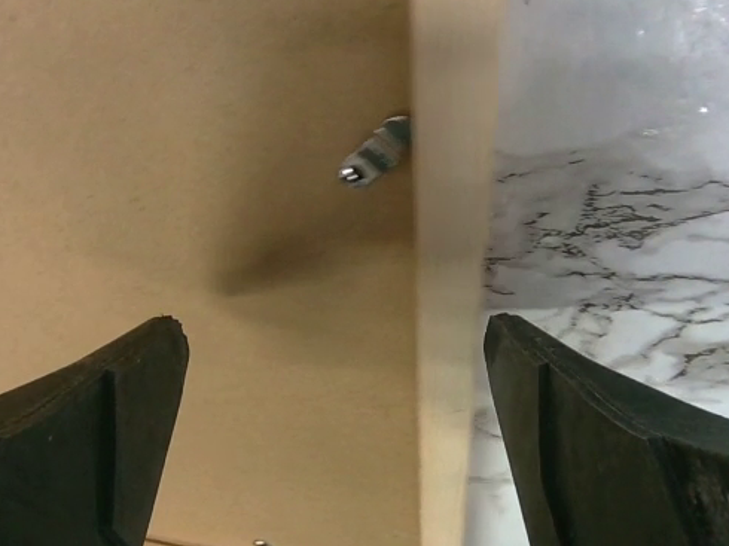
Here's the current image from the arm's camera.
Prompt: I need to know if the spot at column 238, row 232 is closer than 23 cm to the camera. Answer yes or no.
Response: yes

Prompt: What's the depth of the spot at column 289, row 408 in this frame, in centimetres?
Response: 19.4 cm

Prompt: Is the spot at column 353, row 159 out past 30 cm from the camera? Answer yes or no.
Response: no

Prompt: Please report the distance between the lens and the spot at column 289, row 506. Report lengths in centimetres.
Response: 23.6 cm

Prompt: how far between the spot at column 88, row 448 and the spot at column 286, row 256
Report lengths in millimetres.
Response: 70 mm

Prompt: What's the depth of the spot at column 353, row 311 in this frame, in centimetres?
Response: 16.1 cm

